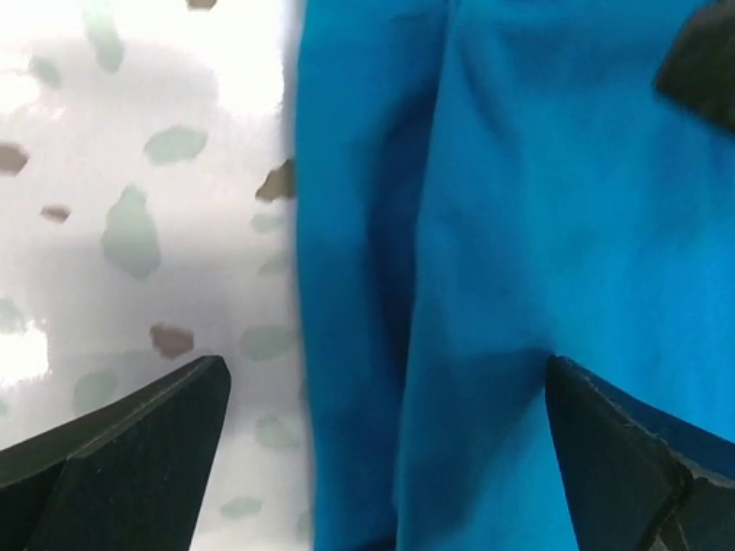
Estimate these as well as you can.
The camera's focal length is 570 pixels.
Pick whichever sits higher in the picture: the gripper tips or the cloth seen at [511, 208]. the cloth seen at [511, 208]
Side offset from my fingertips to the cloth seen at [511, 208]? right: 32 millimeters
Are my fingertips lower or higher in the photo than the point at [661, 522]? higher
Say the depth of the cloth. 141 millimeters
